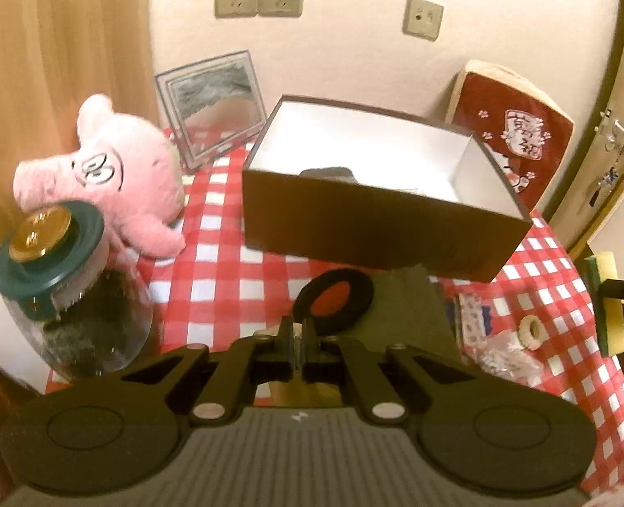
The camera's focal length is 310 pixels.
The box at (x=349, y=218) to the surface at (x=343, y=460), how far in cm? Tell me briefly.
Best guess: 29.2 centimetres.
Would you say the box at (x=349, y=218) or the surface at (x=479, y=281) is farther from the camera? Tell me briefly.
The surface at (x=479, y=281), I'd say.
Need depth of the surface at (x=343, y=460) from the camera. Give it in cm. Answer in a sentence.
The surface at (x=343, y=460) sits about 4.7 centimetres away.
